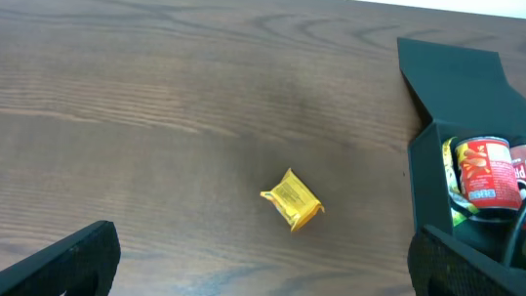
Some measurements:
Question: Sanity check: how long is the red can at (490, 190) really (m)?
Answer: Approx. 0.099 m.

Question: What's the camera's distance to the red can at (490, 190) (m)?
Answer: Approx. 0.405 m.

